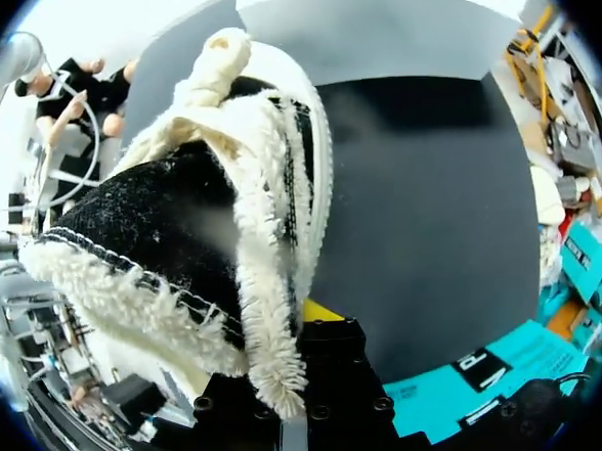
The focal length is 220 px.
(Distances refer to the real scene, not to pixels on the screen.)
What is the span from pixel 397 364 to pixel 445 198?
20.4 cm

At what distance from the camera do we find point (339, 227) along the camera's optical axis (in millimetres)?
225

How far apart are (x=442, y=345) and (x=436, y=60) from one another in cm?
35.8

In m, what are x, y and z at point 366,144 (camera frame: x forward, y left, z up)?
(0.218, -0.071, 0.087)

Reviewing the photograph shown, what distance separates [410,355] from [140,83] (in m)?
0.711

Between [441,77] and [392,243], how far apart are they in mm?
233

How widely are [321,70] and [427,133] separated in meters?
0.149

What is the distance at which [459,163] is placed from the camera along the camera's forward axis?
0.193m

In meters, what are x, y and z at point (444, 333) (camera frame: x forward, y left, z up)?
(0.196, -0.174, -0.131)

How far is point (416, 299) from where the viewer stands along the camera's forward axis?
0.676 feet

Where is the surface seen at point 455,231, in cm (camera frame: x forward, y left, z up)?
(19.6, -17.0, -0.7)

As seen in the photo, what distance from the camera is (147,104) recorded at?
0.988 feet

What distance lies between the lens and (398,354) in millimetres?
208

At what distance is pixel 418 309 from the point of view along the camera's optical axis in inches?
8.08

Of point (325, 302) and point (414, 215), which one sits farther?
point (325, 302)

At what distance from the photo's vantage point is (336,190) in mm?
226

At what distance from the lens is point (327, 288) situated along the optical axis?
0.750ft

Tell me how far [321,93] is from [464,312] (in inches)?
12.44

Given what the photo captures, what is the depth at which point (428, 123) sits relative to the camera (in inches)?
7.88
